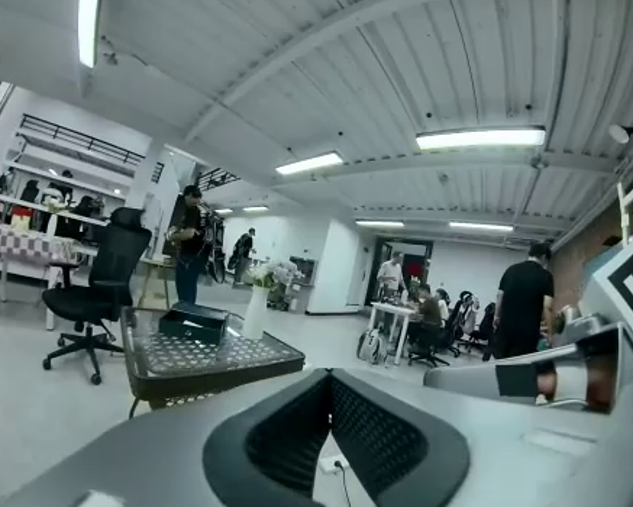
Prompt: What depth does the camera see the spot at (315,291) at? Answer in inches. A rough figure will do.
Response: I'd say 196 in.

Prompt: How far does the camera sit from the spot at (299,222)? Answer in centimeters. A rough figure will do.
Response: It's 557 cm away.

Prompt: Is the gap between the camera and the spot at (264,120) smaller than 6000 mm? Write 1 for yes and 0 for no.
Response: 1

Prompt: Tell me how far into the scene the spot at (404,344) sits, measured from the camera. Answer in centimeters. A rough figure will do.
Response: 324 cm from the camera.

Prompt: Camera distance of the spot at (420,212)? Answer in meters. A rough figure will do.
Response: Around 4.47 m.

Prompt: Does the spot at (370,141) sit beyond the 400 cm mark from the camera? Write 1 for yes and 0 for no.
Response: 0

